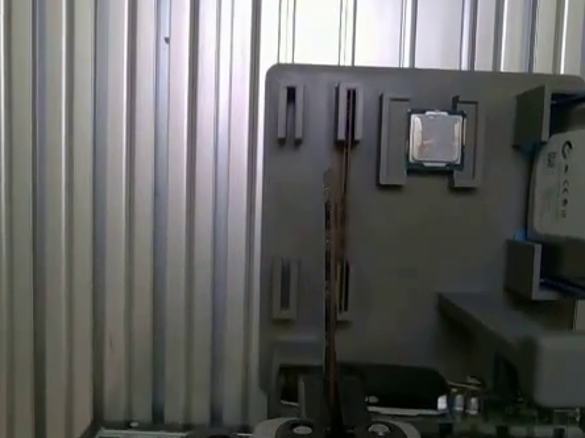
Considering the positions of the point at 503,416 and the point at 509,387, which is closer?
the point at 503,416

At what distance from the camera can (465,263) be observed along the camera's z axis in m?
0.336

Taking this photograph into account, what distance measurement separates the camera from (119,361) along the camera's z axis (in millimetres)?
343

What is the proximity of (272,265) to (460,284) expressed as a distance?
0.404 ft

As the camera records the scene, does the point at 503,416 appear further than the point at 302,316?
No

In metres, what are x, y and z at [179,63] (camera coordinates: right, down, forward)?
(-0.072, -0.099, 0.333)

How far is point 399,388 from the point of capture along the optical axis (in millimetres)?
275

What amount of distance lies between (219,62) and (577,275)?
0.245 metres

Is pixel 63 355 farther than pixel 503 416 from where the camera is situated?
Yes

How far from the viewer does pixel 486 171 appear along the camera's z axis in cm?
33.3

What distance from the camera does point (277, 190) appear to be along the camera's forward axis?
33.1 centimetres

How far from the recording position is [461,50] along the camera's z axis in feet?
1.100

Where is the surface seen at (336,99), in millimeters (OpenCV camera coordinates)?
(27, -73, 321)

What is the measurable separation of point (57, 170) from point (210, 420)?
0.193 m

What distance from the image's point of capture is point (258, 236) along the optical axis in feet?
1.111

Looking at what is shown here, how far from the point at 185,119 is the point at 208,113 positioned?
1.6 centimetres

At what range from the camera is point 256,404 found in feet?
1.134
